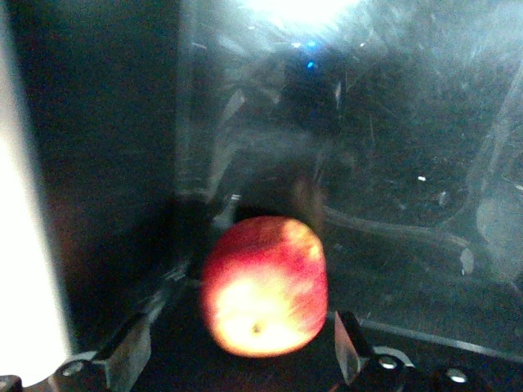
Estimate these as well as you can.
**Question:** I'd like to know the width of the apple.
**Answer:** 7.2cm.

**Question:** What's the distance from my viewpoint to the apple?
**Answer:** 16.6cm.

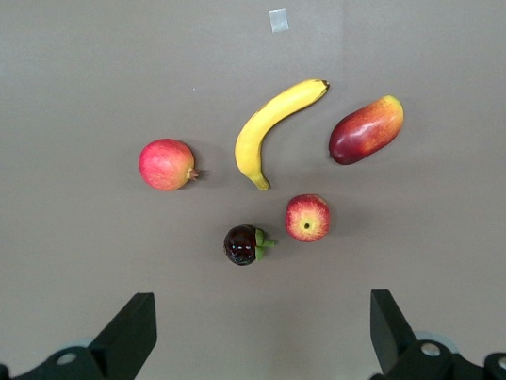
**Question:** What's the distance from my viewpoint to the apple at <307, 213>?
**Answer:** 52.9cm.

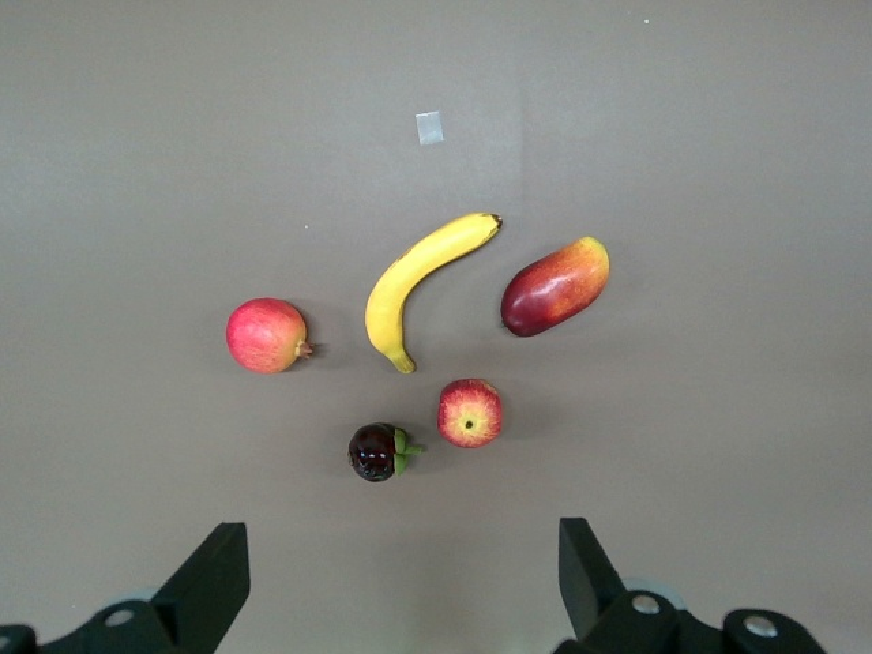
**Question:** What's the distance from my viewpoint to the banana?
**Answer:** 52.2cm.

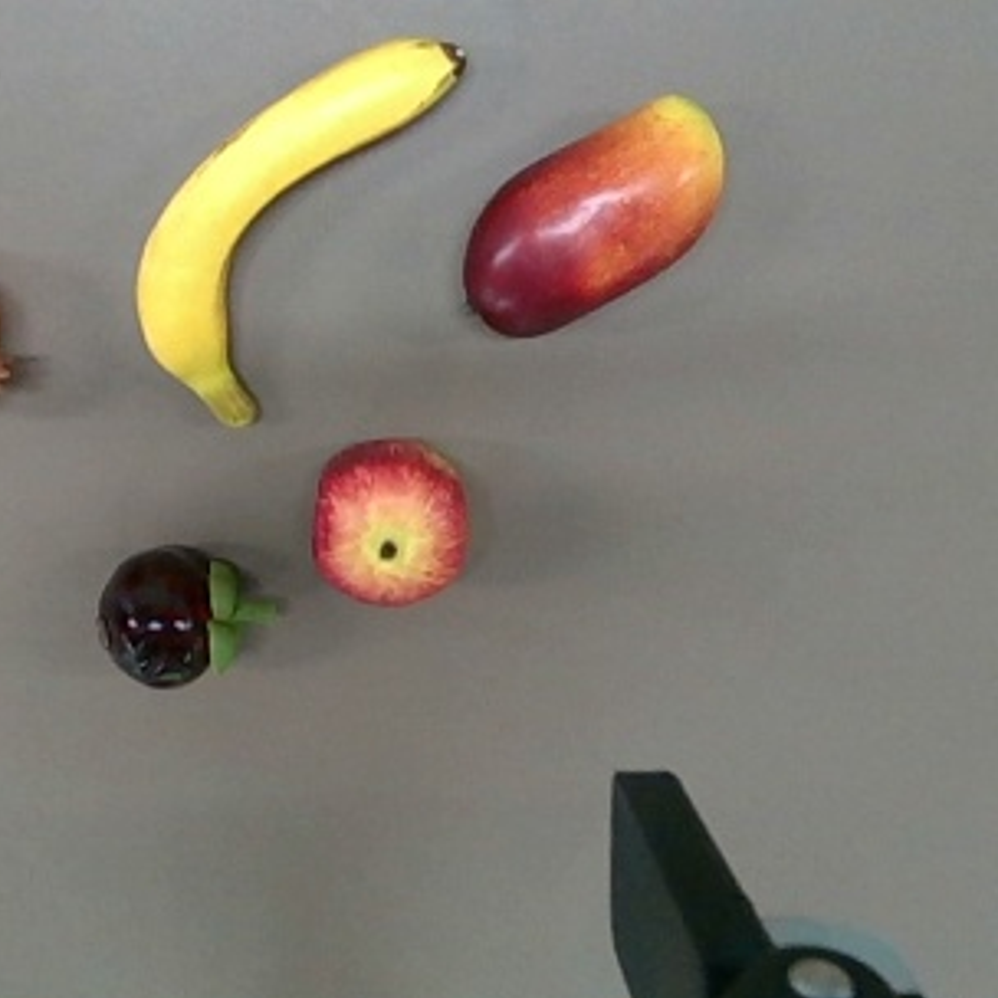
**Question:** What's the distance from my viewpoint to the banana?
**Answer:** 52.2cm.

